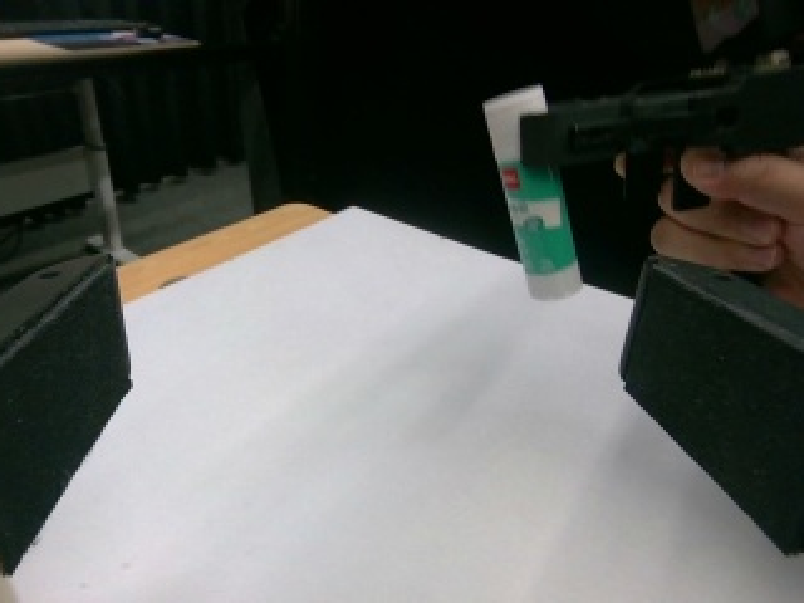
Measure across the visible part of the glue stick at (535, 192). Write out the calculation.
Actual span: about 9.7 cm
Edge pixels: (511, 93), (561, 298)
Span in pixels = sqrt((561 - 511)^2 + (298 - 93)^2) = 211 px
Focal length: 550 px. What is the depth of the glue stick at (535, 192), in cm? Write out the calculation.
Depth = focal length * actual span / span in pixels = 550 * 9.7 / 211 = 25.3 cm
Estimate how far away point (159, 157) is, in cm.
244.1
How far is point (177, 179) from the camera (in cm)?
260.2
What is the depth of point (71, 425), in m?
0.080
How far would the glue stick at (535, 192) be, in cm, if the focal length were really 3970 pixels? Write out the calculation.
Depth = focal length * actual span / span in pixels = 3970 * 9.7 / 211 = 182.5 cm
